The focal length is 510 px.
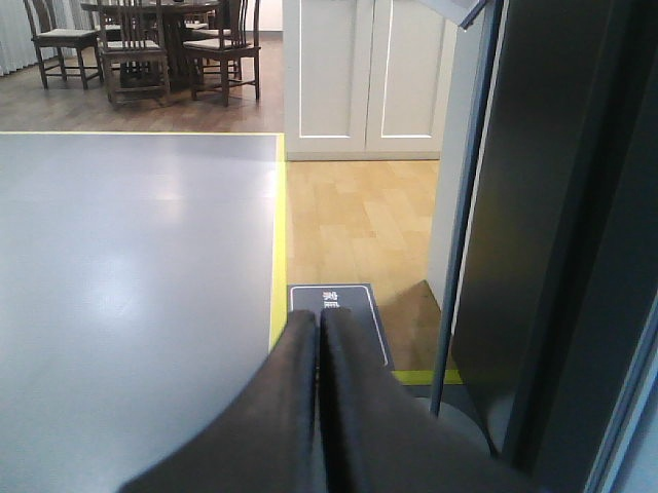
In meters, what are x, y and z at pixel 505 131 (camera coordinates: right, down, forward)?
(0.401, -0.195, 1.091)

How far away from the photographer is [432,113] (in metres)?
3.01

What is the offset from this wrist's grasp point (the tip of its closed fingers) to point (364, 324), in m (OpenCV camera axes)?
(0.152, 0.297, 1.526)

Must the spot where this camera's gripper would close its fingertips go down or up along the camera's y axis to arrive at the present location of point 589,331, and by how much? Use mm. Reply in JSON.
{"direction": "down", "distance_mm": 38}

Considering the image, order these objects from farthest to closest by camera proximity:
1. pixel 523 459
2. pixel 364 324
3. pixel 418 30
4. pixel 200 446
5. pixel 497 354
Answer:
1. pixel 418 30
2. pixel 364 324
3. pixel 497 354
4. pixel 523 459
5. pixel 200 446

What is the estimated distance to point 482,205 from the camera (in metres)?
1.23

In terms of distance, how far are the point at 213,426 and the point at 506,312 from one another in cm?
112.7

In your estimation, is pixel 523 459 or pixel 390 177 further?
pixel 390 177

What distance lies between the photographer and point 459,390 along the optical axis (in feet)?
4.53

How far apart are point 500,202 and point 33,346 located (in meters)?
1.39

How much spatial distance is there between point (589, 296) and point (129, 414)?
1.27 metres

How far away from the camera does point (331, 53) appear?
2.83 m

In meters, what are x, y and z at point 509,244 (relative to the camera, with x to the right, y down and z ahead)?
(0.405, 0.046, 1.077)

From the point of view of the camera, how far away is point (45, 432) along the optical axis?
125.7cm

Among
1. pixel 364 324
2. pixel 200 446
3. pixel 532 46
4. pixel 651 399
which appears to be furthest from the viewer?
pixel 364 324

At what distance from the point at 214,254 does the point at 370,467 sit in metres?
2.04

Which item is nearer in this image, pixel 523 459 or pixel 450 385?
pixel 523 459

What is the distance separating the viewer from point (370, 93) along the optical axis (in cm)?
293.3

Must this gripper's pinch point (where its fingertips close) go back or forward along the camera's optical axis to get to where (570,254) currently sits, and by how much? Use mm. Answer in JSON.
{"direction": "forward", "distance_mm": 212}

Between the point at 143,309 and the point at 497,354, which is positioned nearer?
the point at 497,354

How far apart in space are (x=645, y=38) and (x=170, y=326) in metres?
1.57

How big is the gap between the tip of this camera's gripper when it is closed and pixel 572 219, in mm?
265

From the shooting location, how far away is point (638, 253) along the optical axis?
0.29 metres

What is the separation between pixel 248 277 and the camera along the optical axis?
1888 mm

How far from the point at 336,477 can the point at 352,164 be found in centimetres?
297.6

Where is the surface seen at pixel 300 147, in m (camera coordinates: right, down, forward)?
(-0.099, -0.457, 3.057)

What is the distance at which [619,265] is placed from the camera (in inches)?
11.74
